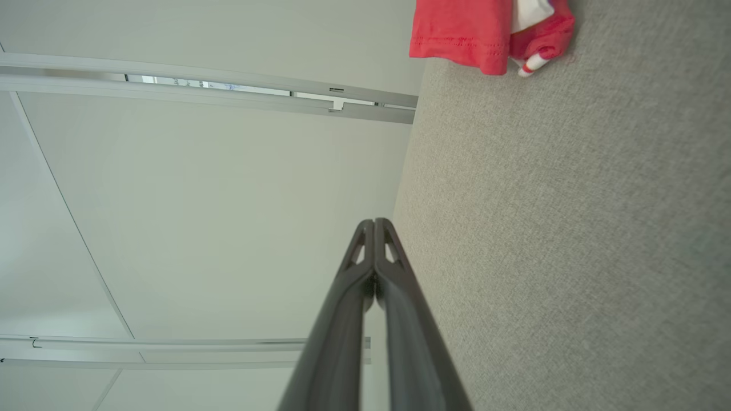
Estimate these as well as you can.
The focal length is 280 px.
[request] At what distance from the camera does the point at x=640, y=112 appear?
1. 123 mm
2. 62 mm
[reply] 1
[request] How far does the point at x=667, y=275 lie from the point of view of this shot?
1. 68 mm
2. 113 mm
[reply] 2
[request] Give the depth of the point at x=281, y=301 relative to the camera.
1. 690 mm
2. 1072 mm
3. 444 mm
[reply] 2
